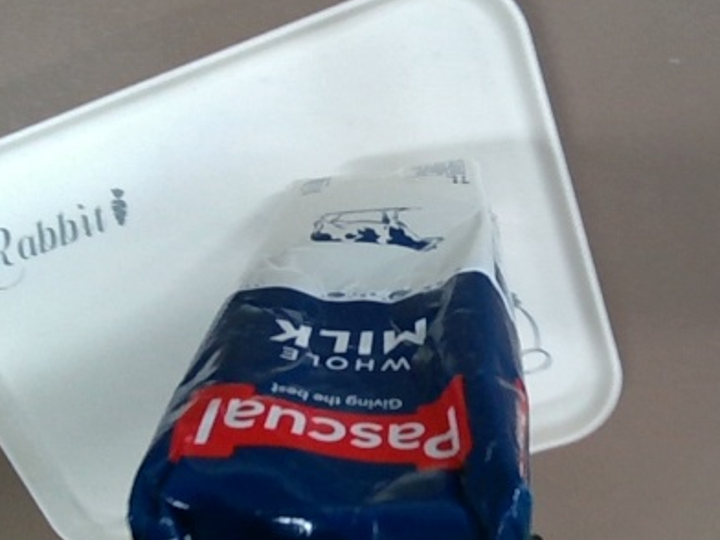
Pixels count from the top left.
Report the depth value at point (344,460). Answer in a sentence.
The estimated depth of point (344,460) from the camera is 11.9 centimetres.
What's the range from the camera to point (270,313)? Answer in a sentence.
The range from the camera to point (270,313) is 16.8 centimetres.
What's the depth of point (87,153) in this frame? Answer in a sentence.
The photo places point (87,153) at a depth of 32.4 centimetres.
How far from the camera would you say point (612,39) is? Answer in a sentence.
The range from the camera to point (612,39) is 28.9 centimetres.
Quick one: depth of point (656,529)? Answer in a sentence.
The distance between the lens and point (656,529) is 36.1 centimetres.
